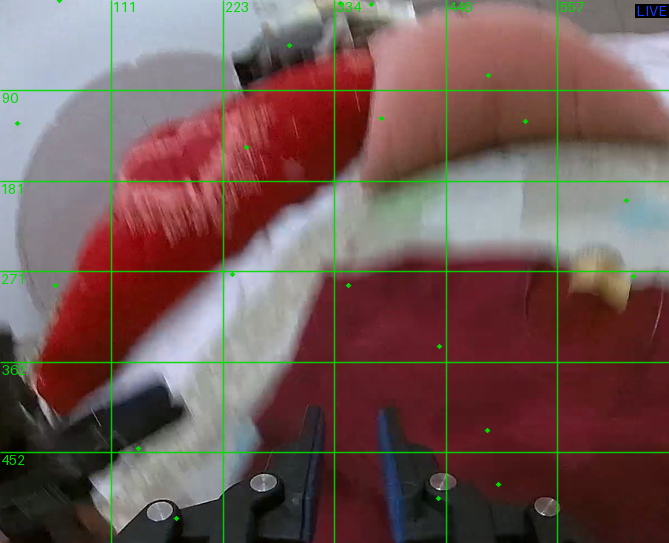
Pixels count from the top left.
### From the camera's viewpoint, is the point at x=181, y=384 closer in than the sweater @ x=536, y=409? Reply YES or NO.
NO.

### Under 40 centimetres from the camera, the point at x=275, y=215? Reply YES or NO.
NO.

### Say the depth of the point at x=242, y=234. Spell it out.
Forty-nine centimetres.

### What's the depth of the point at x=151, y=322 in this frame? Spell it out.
Forty-five centimetres.

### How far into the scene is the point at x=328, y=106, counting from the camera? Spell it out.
Fifty-two centimetres.

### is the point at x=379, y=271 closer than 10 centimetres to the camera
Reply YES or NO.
NO.

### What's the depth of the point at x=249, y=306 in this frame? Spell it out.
Thirty-nine centimetres.

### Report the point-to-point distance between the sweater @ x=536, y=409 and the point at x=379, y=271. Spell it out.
Seventeen centimetres.

